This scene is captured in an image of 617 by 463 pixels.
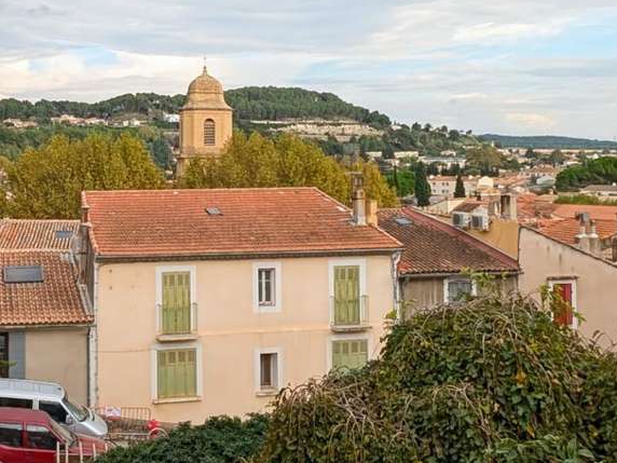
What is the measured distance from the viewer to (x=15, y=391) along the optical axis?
18998mm

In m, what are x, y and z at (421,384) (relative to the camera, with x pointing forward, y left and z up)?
(10.43, -1.17, -1.61)

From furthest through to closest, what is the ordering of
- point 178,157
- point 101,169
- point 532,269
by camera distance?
1. point 178,157
2. point 101,169
3. point 532,269

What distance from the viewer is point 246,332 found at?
77.2 ft

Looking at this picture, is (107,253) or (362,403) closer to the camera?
(362,403)

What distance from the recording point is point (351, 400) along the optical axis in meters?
10.2

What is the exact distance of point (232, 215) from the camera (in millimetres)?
25021

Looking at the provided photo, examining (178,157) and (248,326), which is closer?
(248,326)

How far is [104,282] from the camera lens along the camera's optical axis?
22.4 meters

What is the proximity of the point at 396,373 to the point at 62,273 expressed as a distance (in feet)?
50.9

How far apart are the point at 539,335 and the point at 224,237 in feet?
45.4

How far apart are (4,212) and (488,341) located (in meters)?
41.2

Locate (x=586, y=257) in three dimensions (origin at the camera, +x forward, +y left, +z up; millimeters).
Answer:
(26883, -7364, -691)

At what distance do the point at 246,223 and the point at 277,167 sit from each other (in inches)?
963

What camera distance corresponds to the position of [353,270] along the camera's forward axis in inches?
958

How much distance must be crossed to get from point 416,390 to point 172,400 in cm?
1352

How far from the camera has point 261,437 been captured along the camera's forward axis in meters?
12.0

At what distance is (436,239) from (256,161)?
72.6 feet

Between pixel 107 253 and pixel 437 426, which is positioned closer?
pixel 437 426

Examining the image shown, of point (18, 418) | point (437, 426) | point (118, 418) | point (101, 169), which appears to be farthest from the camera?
point (101, 169)

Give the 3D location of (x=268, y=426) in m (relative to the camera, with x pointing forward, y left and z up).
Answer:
(11.15, 0.47, -2.23)

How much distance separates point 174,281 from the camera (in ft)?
75.2

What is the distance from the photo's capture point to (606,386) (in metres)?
10.4
